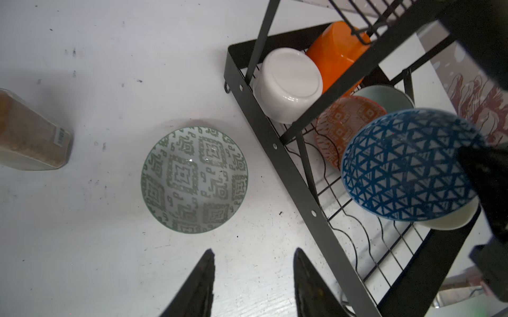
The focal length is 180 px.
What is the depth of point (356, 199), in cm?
21.8
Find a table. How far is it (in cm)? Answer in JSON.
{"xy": [82, 247], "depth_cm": 20.4}
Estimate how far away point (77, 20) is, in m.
0.287
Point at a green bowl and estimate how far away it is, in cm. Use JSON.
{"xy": [194, 180], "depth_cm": 25.0}
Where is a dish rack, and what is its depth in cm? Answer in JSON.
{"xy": [288, 169], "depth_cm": 25.7}
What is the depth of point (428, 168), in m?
0.176
